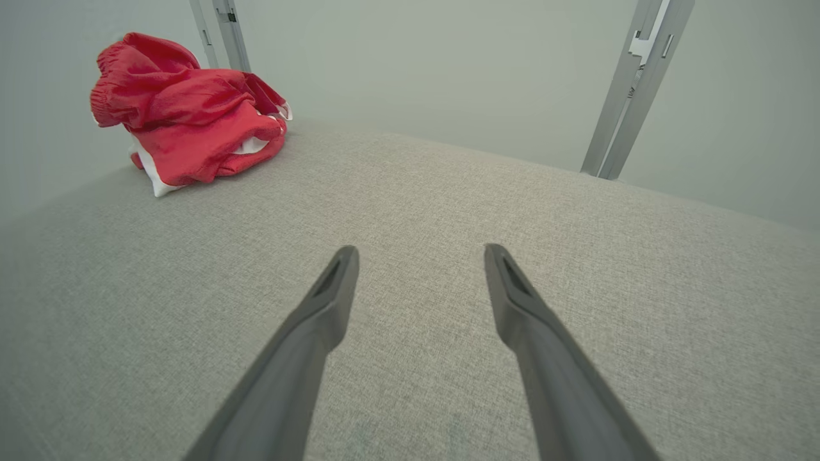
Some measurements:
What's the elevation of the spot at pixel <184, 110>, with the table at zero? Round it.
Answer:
7 centimeters
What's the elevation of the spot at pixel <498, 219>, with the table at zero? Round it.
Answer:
0 centimeters
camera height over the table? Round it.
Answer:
19 centimeters
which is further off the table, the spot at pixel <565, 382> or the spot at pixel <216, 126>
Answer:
The spot at pixel <565, 382>
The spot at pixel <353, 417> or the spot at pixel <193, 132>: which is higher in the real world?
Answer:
The spot at pixel <193, 132>
